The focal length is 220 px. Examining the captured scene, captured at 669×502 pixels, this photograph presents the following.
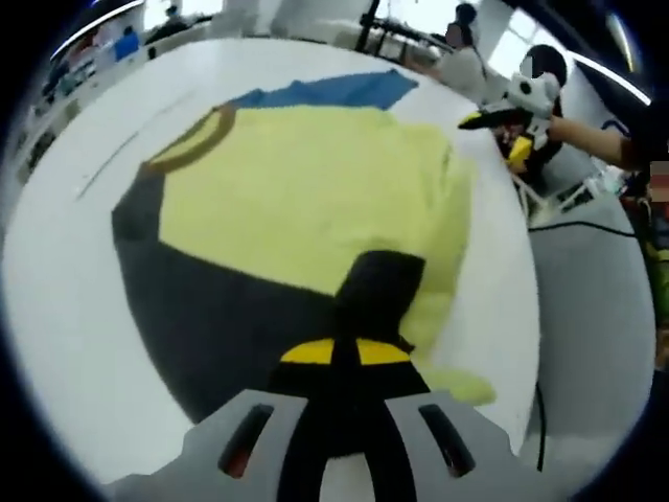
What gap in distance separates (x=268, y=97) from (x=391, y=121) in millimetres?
167

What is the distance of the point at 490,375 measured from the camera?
5.23 inches

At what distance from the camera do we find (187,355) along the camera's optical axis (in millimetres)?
97

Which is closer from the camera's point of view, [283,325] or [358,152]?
[283,325]

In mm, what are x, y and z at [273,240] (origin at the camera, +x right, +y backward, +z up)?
(-48, -147, 4)

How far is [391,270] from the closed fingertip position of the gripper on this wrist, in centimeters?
4.7

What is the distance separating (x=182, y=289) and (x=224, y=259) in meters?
0.036

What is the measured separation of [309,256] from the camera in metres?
0.147

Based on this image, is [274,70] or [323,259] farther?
[274,70]

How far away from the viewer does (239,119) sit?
0.199 metres

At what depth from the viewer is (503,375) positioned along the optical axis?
0.440 ft

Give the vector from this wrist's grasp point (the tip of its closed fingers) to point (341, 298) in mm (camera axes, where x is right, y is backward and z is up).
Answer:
(1, -4, 19)

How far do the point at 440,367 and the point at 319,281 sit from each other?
107mm

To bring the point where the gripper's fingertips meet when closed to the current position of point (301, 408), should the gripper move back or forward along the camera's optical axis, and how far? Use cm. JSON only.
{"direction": "back", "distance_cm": 7.1}

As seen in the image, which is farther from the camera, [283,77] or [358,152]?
[283,77]

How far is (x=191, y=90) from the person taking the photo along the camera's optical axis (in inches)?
9.44

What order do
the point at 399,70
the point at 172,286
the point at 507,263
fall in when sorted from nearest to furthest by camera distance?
the point at 172,286
the point at 507,263
the point at 399,70

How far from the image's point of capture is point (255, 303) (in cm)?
12.4

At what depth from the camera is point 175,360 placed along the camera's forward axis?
0.093m

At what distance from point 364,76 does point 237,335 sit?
472 mm

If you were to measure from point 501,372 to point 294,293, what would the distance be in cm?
19.0

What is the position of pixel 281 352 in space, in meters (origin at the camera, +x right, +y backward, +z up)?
(-0.035, -0.113, -0.061)

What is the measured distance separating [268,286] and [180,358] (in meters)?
0.077

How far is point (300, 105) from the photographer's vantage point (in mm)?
239

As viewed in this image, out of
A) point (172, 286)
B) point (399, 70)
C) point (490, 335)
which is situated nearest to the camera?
point (172, 286)

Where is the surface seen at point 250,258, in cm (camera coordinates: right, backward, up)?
(-6.1, -13.7, -0.9)

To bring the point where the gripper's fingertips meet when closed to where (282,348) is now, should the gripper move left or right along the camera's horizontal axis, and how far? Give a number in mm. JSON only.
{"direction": "left", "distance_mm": 32}
